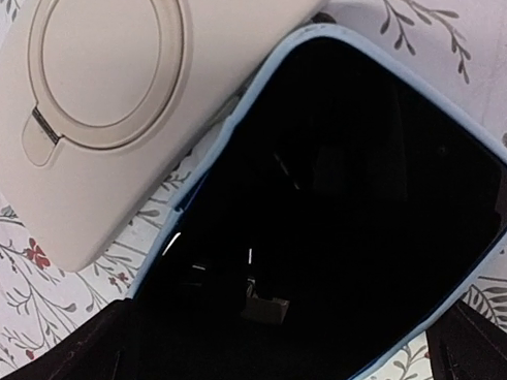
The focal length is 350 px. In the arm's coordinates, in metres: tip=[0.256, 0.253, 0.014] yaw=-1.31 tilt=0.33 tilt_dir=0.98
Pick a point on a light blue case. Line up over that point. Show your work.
Light blue case: at (311, 32)
Going straight down, the gripper lands at: (282, 322)
Offset right in the image: about 0.009 m
Offset up in the image: about 0.078 m
Image right, in the arm's axes = (cos(yaw), sin(yaw)) = (cos(-1.31), sin(-1.31)) = (0.258, -0.966)
Image up, in the arm's axes = (-sin(yaw), cos(yaw)) = (0.966, 0.258)
Move = offset right * image right + offset up * image up = 0.009 * (0.258, -0.966) + 0.078 * (0.966, 0.258) = (0.078, 0.011) m
New position = tip + move = (0.256, 0.253) + (0.078, 0.011) = (0.334, 0.264) m
Distance to move = sqrt(0.078^2 + 0.011^2) = 0.079 m
Lined up before the move (within 0.02 m)? 0.079 >= 0.02, so no
